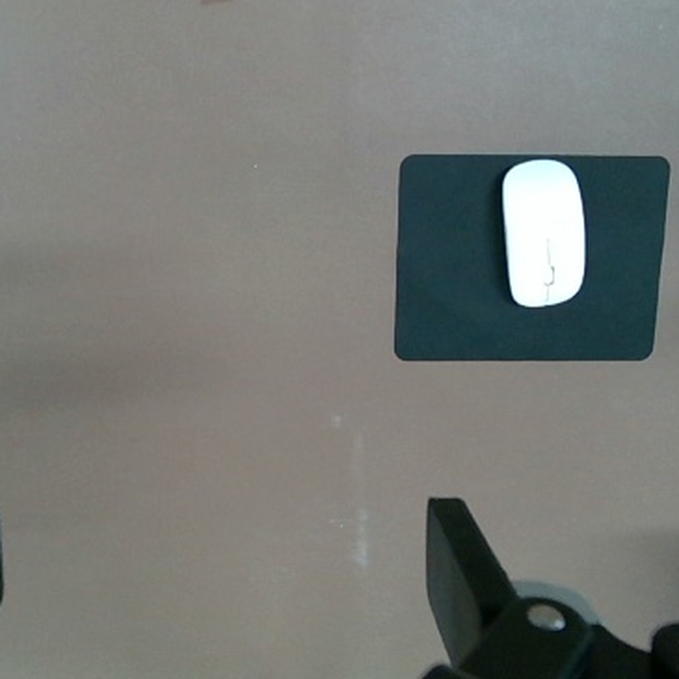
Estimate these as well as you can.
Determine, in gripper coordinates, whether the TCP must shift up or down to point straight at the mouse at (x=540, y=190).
up
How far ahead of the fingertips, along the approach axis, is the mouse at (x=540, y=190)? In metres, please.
0.378 m
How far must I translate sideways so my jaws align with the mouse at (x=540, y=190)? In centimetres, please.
right: 21.6 cm
